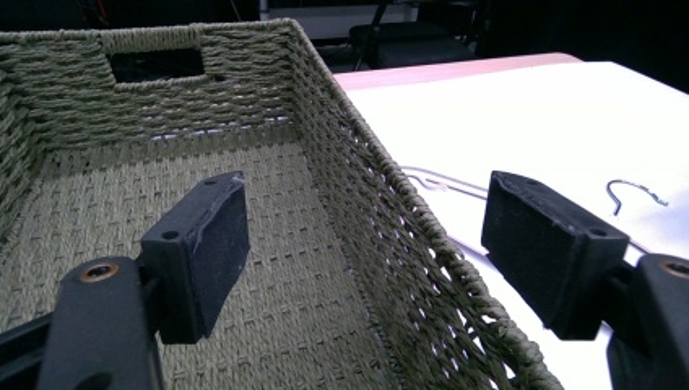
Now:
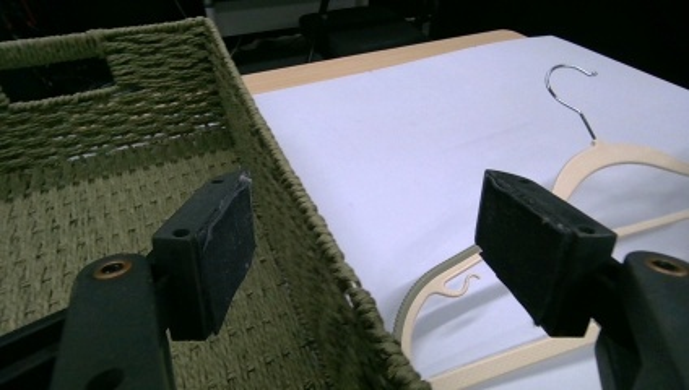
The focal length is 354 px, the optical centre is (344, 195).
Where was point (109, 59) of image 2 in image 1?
[203, 50]
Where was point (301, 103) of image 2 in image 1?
[361, 106]
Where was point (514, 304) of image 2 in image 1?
hidden
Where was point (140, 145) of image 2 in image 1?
[215, 131]
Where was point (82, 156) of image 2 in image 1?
[163, 137]
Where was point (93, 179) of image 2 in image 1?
[174, 158]
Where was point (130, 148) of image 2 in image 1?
[206, 134]
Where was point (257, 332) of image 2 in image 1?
[325, 309]
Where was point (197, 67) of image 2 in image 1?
[277, 64]
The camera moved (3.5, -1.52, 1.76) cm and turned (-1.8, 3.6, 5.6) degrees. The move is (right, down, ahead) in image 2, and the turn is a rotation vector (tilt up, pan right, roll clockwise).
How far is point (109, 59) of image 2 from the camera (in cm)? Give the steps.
Same point in image 1: (203, 50)
Lens distortion: small
With the camera's turn undone = (203, 50) rotated by (1.8, -3.6, -5.6) degrees = (160, 49)
Parallax in x = 160 - 109 = 51 px
Pixels from centre = 160 - 344 = -184 px
Depth = (focal length * move right - pixels from centre * move ahead) / parallax = (354 * 3.5 - (-184) * 1.76) / 51 = (1239 - (-323.84)) / 51 = 1562.84 / 51 = 30.6 cm
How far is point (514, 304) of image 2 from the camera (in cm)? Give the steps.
Same point in image 1: hidden, so can't triangulate
Depth by eye ≈ 25.6 cm
